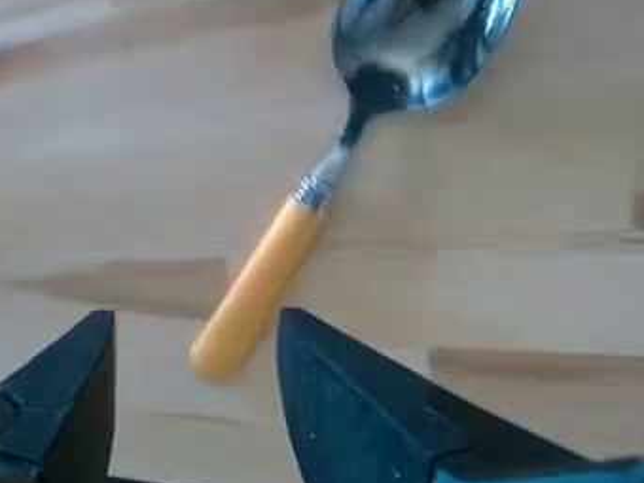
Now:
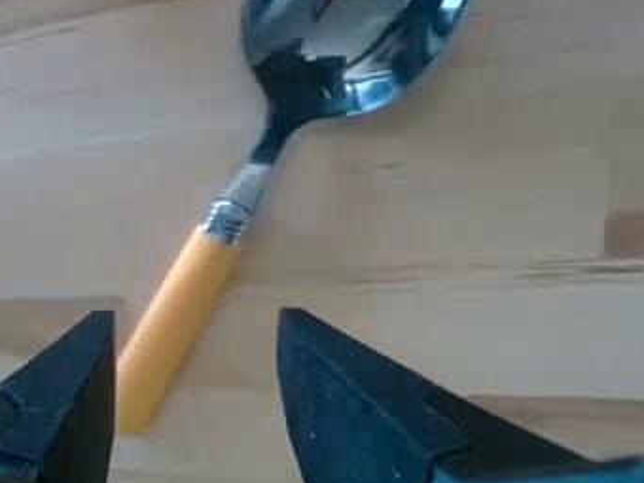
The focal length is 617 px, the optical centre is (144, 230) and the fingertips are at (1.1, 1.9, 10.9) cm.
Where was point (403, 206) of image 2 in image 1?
[458, 183]
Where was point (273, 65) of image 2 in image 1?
[356, 70]
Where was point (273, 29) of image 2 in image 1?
[357, 42]
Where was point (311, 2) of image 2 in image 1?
[387, 22]
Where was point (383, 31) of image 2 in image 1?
[443, 44]
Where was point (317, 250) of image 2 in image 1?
[387, 219]
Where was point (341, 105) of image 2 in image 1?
[410, 101]
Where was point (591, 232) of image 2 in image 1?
[620, 206]
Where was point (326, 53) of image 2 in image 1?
[398, 61]
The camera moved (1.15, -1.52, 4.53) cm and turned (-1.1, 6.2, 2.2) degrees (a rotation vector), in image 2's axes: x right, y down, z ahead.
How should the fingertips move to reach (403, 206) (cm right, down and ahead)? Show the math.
Same point in image 1: (458, 183)
Lens distortion: small
With the camera's turn undone = (458, 183) rotated by (1.1, -6.2, -2.2) degrees = (376, 163)
Shift in y = 163 − 206 = -43 px
Pixels from centre = 163 − 230 = -67 px
Depth = (focal length × move down − pixels from centre × move ahead) / shift = (617 × (-1.52) − (-67) × 4.53) / (-43) = (-937.84 − (-303.51)) / (-43) = -634.33 / (-43) = 14.8 cm
Right of the camera = (x − centre x) × depth / focal length = (403 − 144) × 14.8 / 617 = 6.2 cm
Down from the camera = (y − centre y) × depth / focal length = (206 − 230) × 14.8 / 617 = -0.6 cm
Offset = (right, down, depth) − fingertips = (6.2, -0.6, 14.8) − (1.1, 1.9, 10.9) = (5.1, -2.5, 3.9) cm
Is that point where the fingertips would close? no
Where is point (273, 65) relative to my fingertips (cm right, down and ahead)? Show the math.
Same point in image 1: (356, 70)
Lens distortion: small
With the camera's turn undone = (356, 70) rotated by (1.1, -6.2, -2.2) degrees = (278, 56)
Shift in y = 56 − 65 = -9 px, too small to triangulate
Depth ≈ 13.9 cm
Right of the camera = (x − centre x) × depth / focal length = (273 − 144) × 13.9 / 617 = 2.9 cm
Down from the camera = (y − centre y) × depth / focal length = (65 − 230) × 13.9 / 617 = -3.7 cm
Offset = (right, down, depth) − fingertips = (2.9, -3.7, 13.9) − (1.1, 1.9, 10.9) = (1.8, -5.6, 3.0) cm
Is that point where the fingertips would close? no
